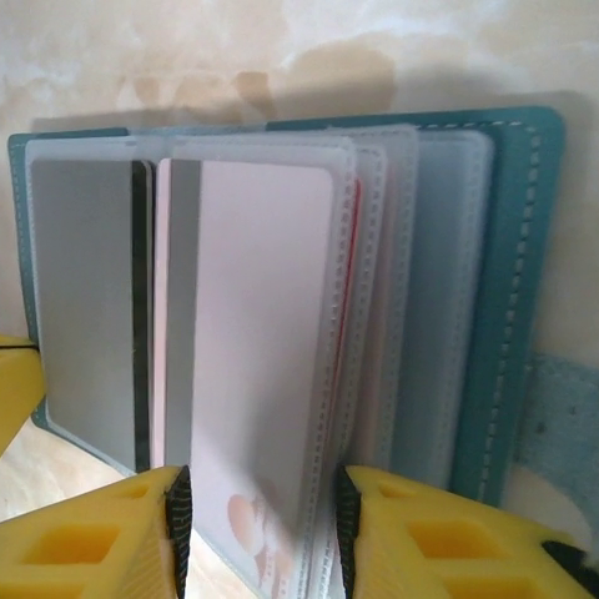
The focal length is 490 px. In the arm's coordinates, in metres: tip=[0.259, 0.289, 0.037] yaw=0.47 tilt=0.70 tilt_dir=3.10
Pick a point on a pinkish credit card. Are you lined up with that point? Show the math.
Pinkish credit card: pixel (255, 336)
Where the gripper would land if lowered vertically: (274, 483)
Error right in the picture ≈ -0.006 m
Error up in the picture ≈ 0.029 m
Picture right, in the arm's axes = (cos(yaw), sin(yaw)) = (cos(0.47), sin(0.47)) = (0.892, 0.453)
Picture up, in the arm's axes = (-sin(yaw), cos(yaw)) = (-0.453, 0.892)
Move = error right × picture right + error up × picture up = -0.006 × (0.892, 0.453) + 0.029 × (-0.453, 0.892) = (-0.018, 0.023) m
New position = tip + move = (0.259, 0.289) + (-0.018, 0.023) = (0.241, 0.312) m
Distance to move = √((-0.018)² + 0.023²) = 0.029 m
Lined up (within 0.02 m)? 0.029 ≥ 0.02, so no
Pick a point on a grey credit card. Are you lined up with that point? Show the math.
Grey credit card: pixel (80, 312)
Where the gripper would land if lowered vertically: (274, 483)
Error right in the picture ≈ -0.075 m
Error up in the picture ≈ 0.027 m
Picture right, in the arm's axes = (cos(yaw), sin(yaw)) = (cos(0.47), sin(0.47)) = (0.892, 0.453)
Picture up, in the arm's axes = (-sin(yaw), cos(yaw)) = (-0.453, 0.892)
Move = error right × picture right + error up × picture up = -0.075 × (0.892, 0.453) + 0.027 × (-0.453, 0.892) = (-0.079, -0.010) m
New position = tip + move = (0.259, 0.289) + (-0.079, -0.010) = (0.180, 0.279) m
Distance to move = √((-0.079)² + (-0.010)²) = 0.080 m
Lined up (within 0.02 m)? 0.080 ≥ 0.02, so no
